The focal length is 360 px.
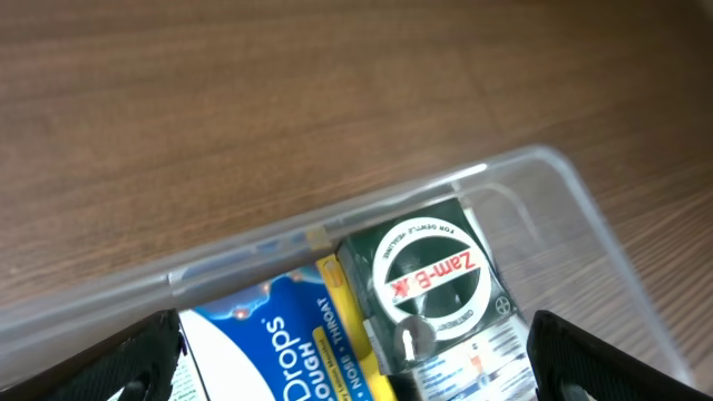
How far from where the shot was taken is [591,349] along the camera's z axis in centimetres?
7.2

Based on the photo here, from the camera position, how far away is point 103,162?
0.21 metres

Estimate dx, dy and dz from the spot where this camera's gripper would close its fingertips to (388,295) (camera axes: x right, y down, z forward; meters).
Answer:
(0.014, 0.007, 0.062)

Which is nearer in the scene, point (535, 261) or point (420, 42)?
point (535, 261)

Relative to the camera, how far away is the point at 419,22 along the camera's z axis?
1.082 feet

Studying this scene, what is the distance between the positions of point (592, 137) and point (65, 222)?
1.366 ft

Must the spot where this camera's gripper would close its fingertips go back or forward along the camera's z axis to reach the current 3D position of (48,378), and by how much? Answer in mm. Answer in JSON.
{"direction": "back", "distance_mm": 35}

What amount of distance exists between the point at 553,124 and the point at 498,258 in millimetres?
155

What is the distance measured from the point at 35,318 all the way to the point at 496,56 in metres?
0.39

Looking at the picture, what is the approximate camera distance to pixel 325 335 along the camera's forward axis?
17.3 centimetres

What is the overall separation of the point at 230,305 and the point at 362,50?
225 mm

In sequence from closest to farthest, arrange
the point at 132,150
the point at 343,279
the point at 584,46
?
the point at 343,279 → the point at 132,150 → the point at 584,46

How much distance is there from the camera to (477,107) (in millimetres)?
312

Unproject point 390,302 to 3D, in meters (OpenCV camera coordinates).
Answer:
(0.014, 0.044, 0.156)

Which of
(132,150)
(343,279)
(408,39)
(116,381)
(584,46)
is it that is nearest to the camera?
(116,381)

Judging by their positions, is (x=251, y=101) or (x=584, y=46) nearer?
(x=251, y=101)

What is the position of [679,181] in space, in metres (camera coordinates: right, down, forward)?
(0.323, -0.021, 0.360)

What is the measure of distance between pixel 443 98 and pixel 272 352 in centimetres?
23.7

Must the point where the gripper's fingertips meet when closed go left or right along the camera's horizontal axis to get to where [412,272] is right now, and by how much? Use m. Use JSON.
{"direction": "right", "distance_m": 0.026}

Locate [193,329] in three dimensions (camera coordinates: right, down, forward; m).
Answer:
(-0.072, 0.056, 0.158)

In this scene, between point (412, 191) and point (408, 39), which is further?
point (408, 39)

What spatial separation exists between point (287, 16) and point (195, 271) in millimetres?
209

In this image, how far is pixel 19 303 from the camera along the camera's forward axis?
0.17 m

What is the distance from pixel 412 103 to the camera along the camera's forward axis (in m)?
0.29

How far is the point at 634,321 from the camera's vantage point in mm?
281

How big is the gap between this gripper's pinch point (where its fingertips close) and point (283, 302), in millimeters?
88

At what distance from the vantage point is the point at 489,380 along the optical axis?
18.2 centimetres
